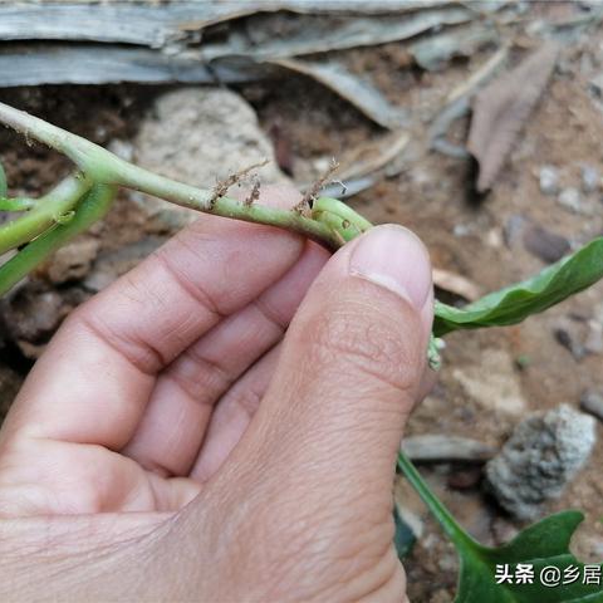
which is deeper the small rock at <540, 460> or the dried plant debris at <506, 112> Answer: dried plant debris
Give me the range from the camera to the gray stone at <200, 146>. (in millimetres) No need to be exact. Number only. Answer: 367
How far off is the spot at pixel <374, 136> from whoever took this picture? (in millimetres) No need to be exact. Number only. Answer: 388
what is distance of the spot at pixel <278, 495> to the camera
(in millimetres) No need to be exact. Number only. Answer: 253
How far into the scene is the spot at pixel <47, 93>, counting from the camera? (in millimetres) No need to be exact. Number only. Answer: 345
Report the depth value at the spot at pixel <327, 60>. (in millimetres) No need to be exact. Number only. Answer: 376
